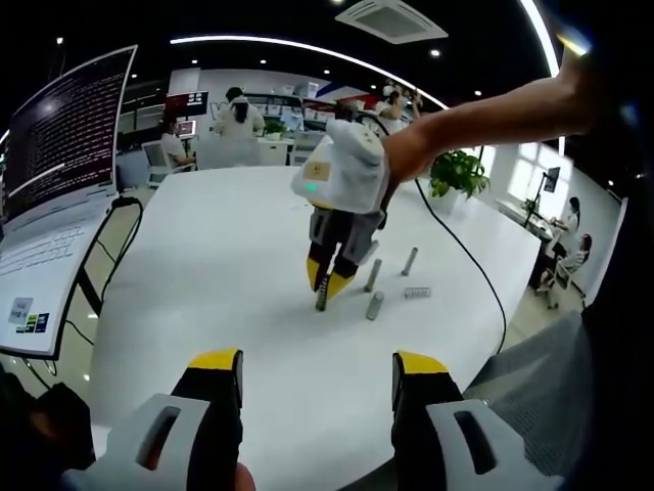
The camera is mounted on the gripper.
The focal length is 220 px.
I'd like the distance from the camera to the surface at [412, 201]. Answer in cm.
about 90.6 cm
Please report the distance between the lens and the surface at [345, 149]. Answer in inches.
about 5.7 in
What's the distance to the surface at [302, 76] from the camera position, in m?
about 4.269 m
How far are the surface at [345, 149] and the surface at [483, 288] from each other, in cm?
about 46.8 cm
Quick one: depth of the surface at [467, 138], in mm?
about 172 mm
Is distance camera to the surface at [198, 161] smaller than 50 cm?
nope
